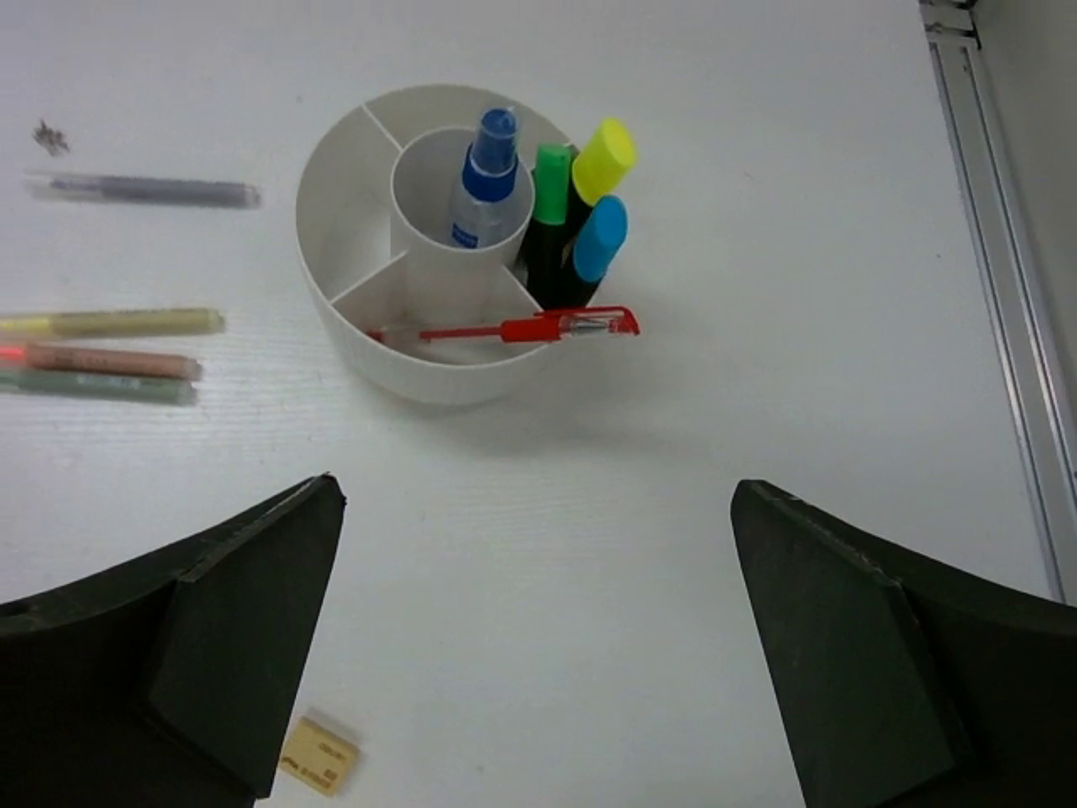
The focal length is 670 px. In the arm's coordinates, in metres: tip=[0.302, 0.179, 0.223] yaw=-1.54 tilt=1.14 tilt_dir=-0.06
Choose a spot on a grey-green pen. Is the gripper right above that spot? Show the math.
Grey-green pen: at (54, 382)
Where the gripper would land: (465, 550)
Error right in the picture ≈ -0.213 m
Error up in the picture ≈ 0.082 m
Picture right, in the arm's axes = (cos(yaw), sin(yaw)) = (cos(-1.54), sin(-1.54)) = (0.031, -1.000)
Picture up, in the arm's axes = (-sin(yaw), cos(yaw)) = (1.000, 0.031)
Move = error right × picture right + error up × picture up = -0.213 × (0.031, -1.000) + 0.082 × (1.000, 0.031) = (0.075, 0.216) m
New position = tip + move = (0.302, 0.179) + (0.075, 0.216) = (0.377, 0.395) m
Distance to move = √(0.075² + 0.216²) = 0.229 m
Lined up (within 0.02 m)? 0.229 ≥ 0.02, so no
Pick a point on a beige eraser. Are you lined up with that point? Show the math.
Beige eraser: at (315, 756)
Where the gripper would land: (465, 550)
Error right in the picture ≈ -0.069 m
Error up in the picture ≈ -0.097 m
Picture right, in the arm's axes = (cos(yaw), sin(yaw)) = (cos(-1.54), sin(-1.54)) = (0.031, -1.000)
Picture up, in the arm's axes = (-sin(yaw), cos(yaw)) = (1.000, 0.031)
Move = error right × picture right + error up × picture up = -0.069 × (0.031, -1.000) + (-0.097) × (1.000, 0.031) = (-0.099, 0.066) m
New position = tip + move = (0.302, 0.179) + (-0.099, 0.066) = (0.203, 0.245) m
Distance to move = √((-0.099)² + 0.066²) = 0.119 m
Lined up (within 0.02 m)? 0.119 ≥ 0.02, so no
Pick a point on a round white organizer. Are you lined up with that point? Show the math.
Round white organizer: at (367, 150)
Where the gripper would land: (465, 550)
Error right in the picture ≈ -0.057 m
Error up in the picture ≈ 0.186 m
Picture right, in the arm's axes = (cos(yaw), sin(yaw)) = (cos(-1.54), sin(-1.54)) = (0.031, -1.000)
Picture up, in the arm's axes = (-sin(yaw), cos(yaw)) = (1.000, 0.031)
Move = error right × picture right + error up × picture up = -0.057 × (0.031, -1.000) + 0.186 × (1.000, 0.031) = (0.184, 0.063) m
New position = tip + move = (0.302, 0.179) + (0.184, 0.063) = (0.486, 0.242) m
Distance to move = √(0.184² + 0.063²) = 0.194 m
Lined up (within 0.02 m)? 0.194 ≥ 0.02, so no
